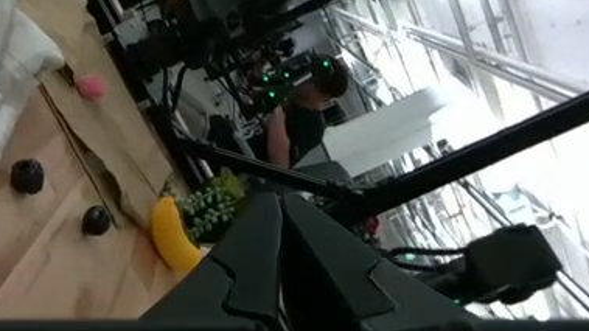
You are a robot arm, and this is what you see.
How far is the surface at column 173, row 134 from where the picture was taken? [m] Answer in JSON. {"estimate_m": 0.774}
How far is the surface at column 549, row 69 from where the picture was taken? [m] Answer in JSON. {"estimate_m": 4.033}
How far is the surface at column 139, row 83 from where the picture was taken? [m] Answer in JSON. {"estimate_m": 0.721}
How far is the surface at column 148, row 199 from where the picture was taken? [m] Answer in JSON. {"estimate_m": 0.570}
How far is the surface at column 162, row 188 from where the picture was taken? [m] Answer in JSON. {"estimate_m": 0.645}
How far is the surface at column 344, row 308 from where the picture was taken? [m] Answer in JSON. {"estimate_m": 0.065}
